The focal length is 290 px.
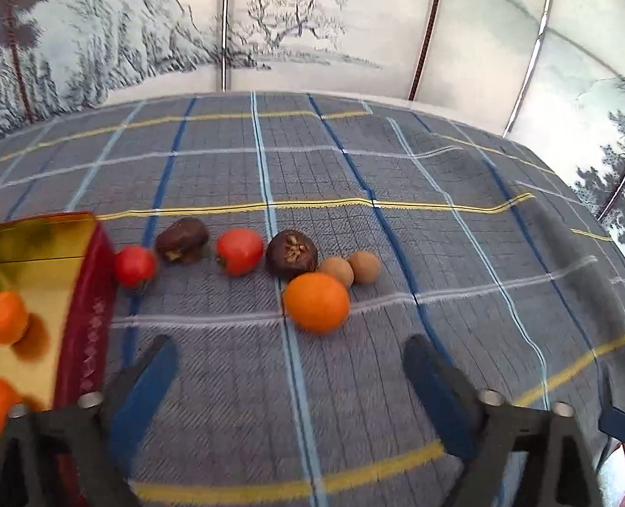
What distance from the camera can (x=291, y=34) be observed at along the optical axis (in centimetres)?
51.7

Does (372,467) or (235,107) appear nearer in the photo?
(372,467)

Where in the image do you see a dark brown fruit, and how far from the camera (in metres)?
(293, 253), 0.198 metres

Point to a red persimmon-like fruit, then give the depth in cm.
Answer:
(240,249), 18.7 cm

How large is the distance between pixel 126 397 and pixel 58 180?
1.118ft

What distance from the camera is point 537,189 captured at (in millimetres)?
421

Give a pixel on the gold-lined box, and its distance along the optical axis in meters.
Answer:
(88,313), 0.129 meters

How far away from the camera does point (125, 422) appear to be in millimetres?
58

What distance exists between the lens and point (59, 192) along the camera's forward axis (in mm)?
235

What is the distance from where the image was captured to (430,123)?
499mm

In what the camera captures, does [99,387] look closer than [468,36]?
Yes

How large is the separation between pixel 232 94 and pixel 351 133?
0.777 ft

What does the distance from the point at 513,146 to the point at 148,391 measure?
789 millimetres

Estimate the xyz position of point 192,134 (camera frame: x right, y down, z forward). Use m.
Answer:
(-0.155, -0.157, 0.337)

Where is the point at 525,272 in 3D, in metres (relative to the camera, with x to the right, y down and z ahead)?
(0.232, 0.020, 0.256)

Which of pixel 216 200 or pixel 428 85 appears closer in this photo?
pixel 216 200

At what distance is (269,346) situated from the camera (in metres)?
0.17

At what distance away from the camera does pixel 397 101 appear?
1.875ft

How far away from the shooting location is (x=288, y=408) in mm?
148

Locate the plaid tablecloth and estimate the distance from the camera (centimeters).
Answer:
(436,198), 31.1 centimeters

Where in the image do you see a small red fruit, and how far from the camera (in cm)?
(135, 266), 16.7 cm

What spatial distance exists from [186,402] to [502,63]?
1.09 meters
